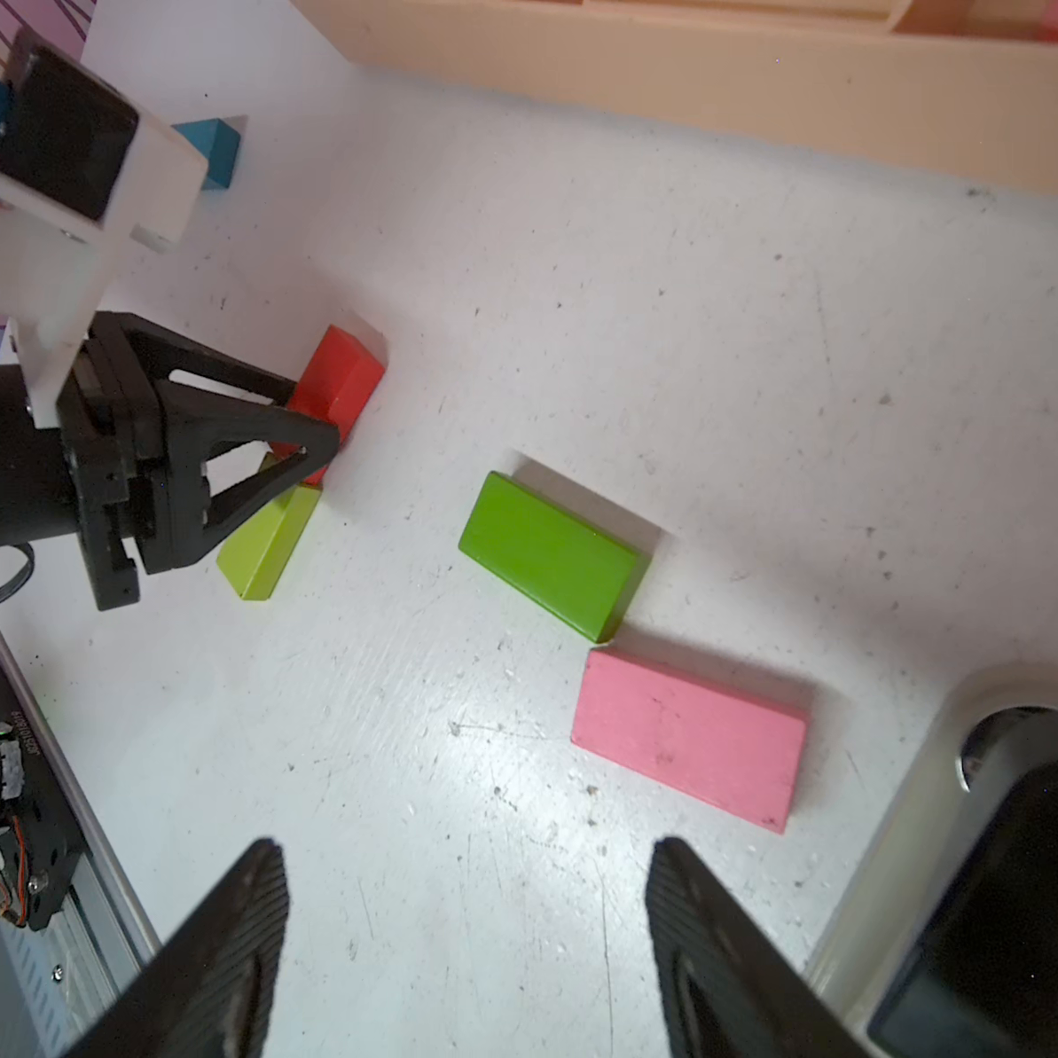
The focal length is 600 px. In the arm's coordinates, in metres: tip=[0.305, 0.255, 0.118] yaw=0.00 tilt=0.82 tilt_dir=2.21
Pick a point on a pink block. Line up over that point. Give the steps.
Pink block: at (690, 736)
Going straight down, the gripper lands at: (649, 767)
Error right in the image ~ 0.012 m
Error up in the image ~ 0.009 m
Image right, in the arm's axes = (cos(yaw), sin(yaw)) = (cos(0.00), sin(0.00)) = (1.000, 0.000)
Image up, in the arm's axes = (-sin(yaw), cos(yaw)) = (0.000, 1.000)
Move = error right * image right + error up * image up = 0.012 * (1.000, 0.000) + 0.009 * (0.000, 1.000) = (0.012, 0.009) m
New position = tip + move = (0.305, 0.255) + (0.012, 0.009) = (0.317, 0.264) m
Length of the move = sqrt(0.012**2 + 0.009**2) = 0.015 m
Lined up to begin with (within 0.02 m)? 0.015 < 0.02, so yes
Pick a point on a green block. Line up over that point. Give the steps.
Green block: at (547, 552)
Going straight down, the gripper lands at: (649, 767)
Error right in the image ~ -0.030 m
Error up in the image ~ 0.060 m
Image right, in the arm's axes = (cos(yaw), sin(yaw)) = (cos(0.00), sin(0.00)) = (1.000, 0.000)
Image up, in the arm's axes = (-sin(yaw), cos(yaw)) = (0.000, 1.000)
Move = error right * image right + error up * image up = -0.030 * (1.000, 0.000) + 0.060 * (0.000, 1.000) = (-0.030, 0.060) m
New position = tip + move = (0.305, 0.255) + (-0.030, 0.060) = (0.275, 0.315) m
Length of the move = sqrt((-0.030)**2 + 0.060**2) = 0.067 m
Lined up to begin with (within 0.02 m)? 0.067 >= 0.02, so no
